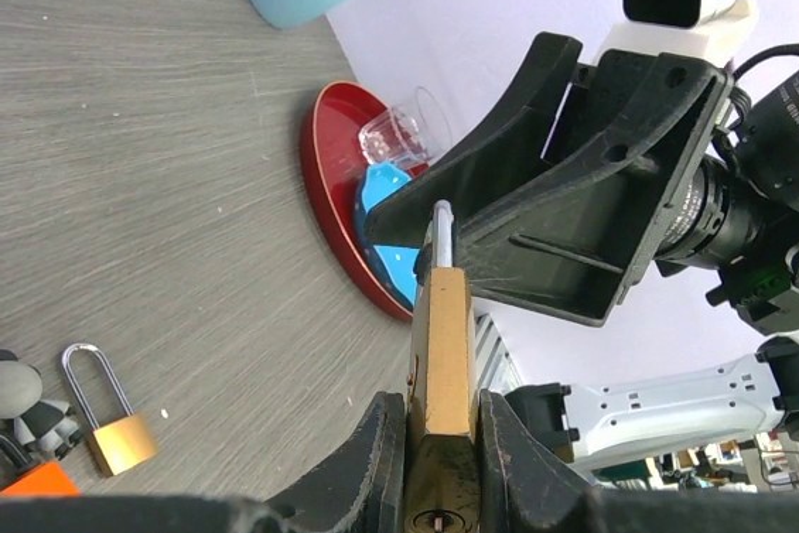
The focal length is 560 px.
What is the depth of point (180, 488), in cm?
32.7
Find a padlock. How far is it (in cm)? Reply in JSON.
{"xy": [120, 444], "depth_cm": 29.1}
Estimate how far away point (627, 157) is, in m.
0.193
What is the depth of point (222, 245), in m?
0.420
